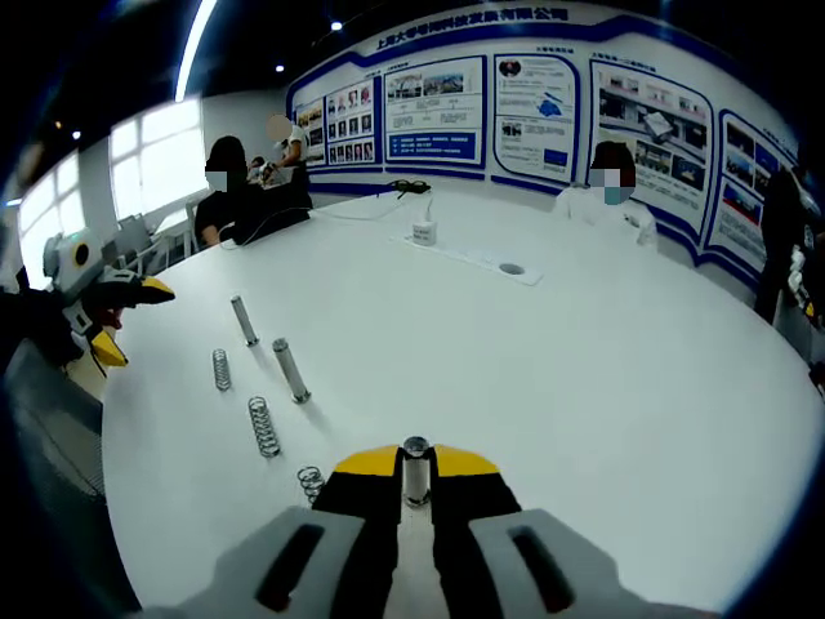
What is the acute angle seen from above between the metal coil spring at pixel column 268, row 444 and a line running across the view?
56°
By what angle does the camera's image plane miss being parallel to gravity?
33°
